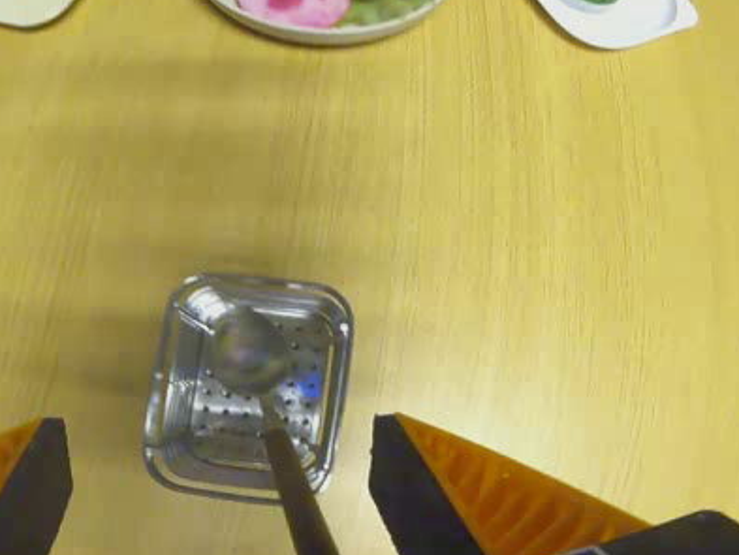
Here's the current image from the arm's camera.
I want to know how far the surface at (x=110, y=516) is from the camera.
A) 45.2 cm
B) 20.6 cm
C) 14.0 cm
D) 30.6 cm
D)
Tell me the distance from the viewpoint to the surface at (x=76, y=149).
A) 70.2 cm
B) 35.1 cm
B)
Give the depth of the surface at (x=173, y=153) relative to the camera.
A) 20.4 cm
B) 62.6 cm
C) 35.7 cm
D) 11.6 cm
C)
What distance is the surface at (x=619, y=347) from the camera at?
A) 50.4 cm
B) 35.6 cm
B)
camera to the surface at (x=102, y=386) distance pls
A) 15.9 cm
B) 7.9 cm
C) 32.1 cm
C)
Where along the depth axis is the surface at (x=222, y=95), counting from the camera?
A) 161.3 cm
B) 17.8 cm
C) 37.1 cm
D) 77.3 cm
C)
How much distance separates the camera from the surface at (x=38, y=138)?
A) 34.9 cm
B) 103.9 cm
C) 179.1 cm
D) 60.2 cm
A)
